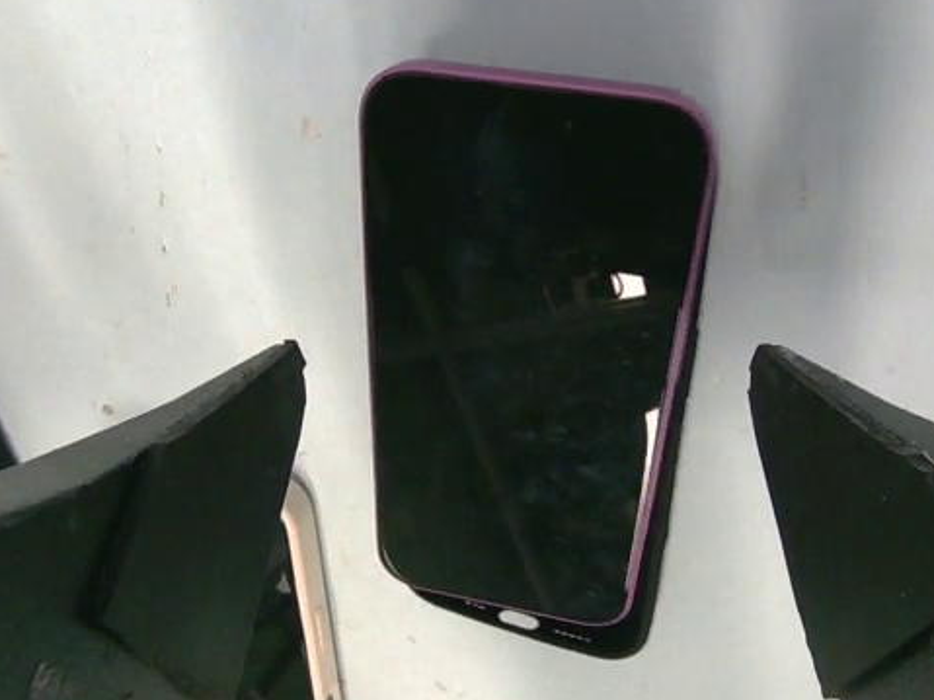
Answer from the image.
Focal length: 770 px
Question: What's the depth of the black phone case at column 546, row 632 in this frame in inches?
Answer: 8.4 inches

